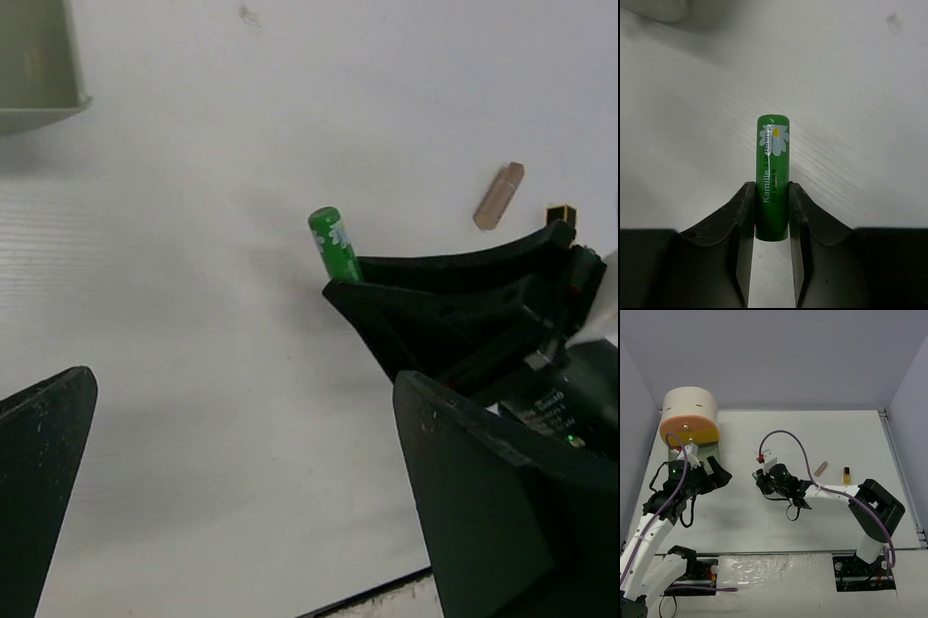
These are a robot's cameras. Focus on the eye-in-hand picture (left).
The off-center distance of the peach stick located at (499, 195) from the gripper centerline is 23 cm right.
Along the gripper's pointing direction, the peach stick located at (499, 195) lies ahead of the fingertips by 32 cm.
